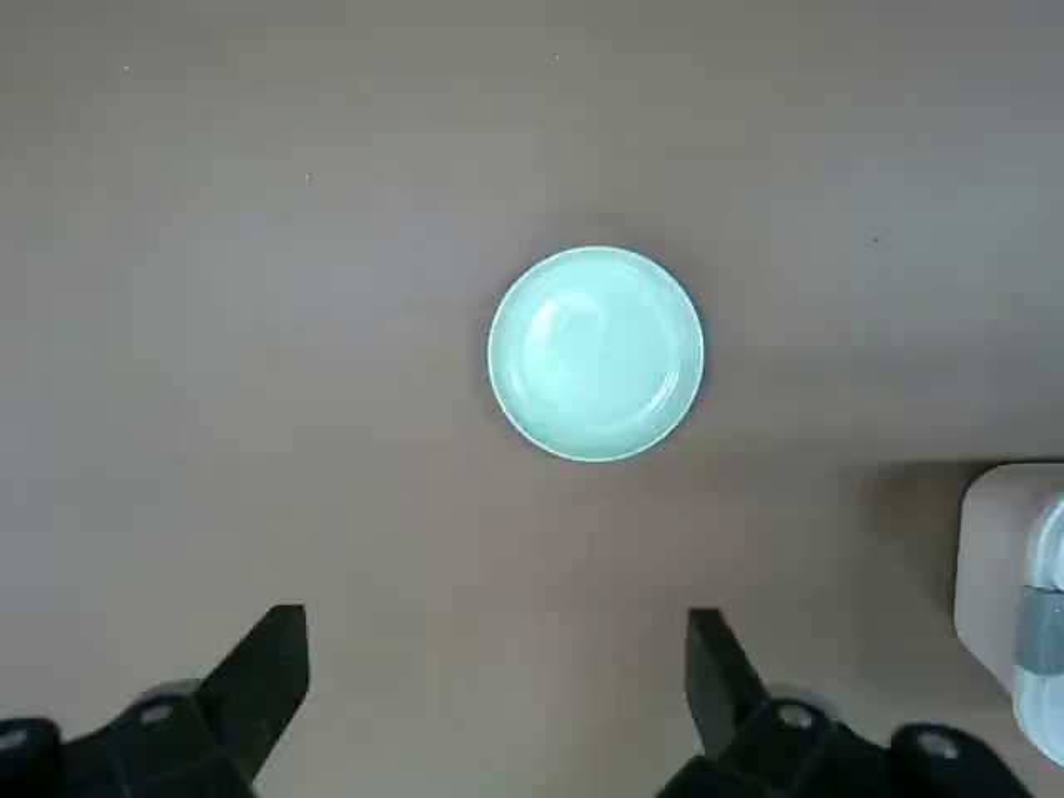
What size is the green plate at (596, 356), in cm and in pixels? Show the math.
Physical span ≈ 19.9 cm
Opposite edges: (519, 430), (671, 278)
Apparent span = √((671 − 519)² + (430 − 278)²) = 215 px
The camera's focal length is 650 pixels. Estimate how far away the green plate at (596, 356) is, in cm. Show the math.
Distance = focal length × physical span / apparent span = 650 × 19.9 / 215 = 60.2 cm
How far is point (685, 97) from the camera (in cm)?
58.2
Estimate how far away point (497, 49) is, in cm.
58.7
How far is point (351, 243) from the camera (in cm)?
62.1
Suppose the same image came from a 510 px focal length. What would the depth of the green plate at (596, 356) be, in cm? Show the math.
Distance = focal length × physical span / apparent span = 510 × 19.9 / 215 = 47.2 cm
